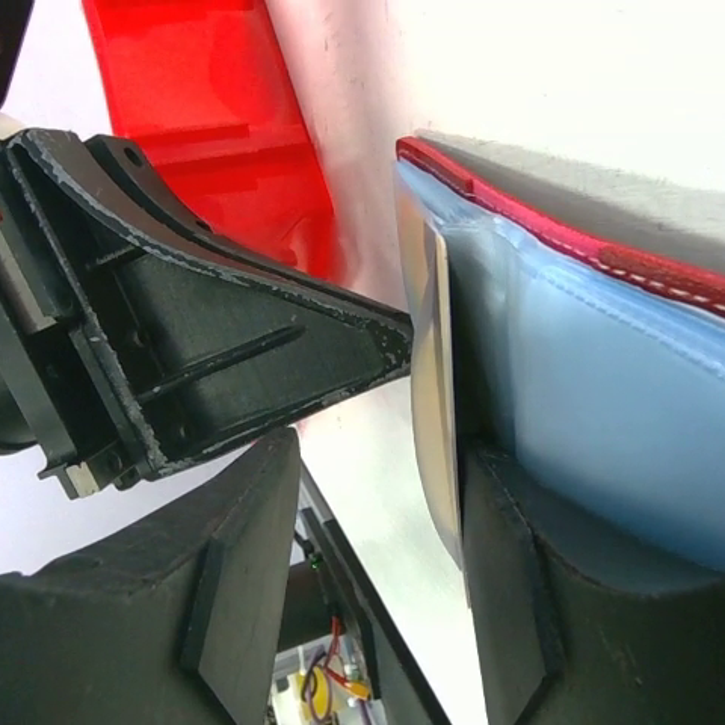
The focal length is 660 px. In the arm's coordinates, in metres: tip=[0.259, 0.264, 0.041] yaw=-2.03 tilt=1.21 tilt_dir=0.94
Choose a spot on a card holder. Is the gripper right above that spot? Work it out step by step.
Card holder: pixel (722, 441)
Going straight down, the gripper lands at: (511, 403)
Error right in the picture ≈ 0.060 m
Error up in the picture ≈ 0.051 m, after correcting for the viewing angle (in raw pixels, the point is below the landing spot)
Picture right, in the arm's axes = (cos(yaw), sin(yaw)) = (cos(-2.03), sin(-2.03)) = (-0.443, -0.896)
Picture up, in the arm's axes = (-sin(yaw), cos(yaw)) = (0.896, -0.443)
Move = error right × picture right + error up × picture up = 0.060 × (-0.443, -0.896) + 0.051 × (0.896, -0.443) = (0.019, -0.076) m
Target = tip + move = (0.259, 0.264) + (0.019, -0.076) = (0.278, 0.188) m
Length of the move = √(0.019² + (-0.076)²) = 0.078 m
Lined up (within 0.02 m)? 0.078 ≥ 0.02, so no
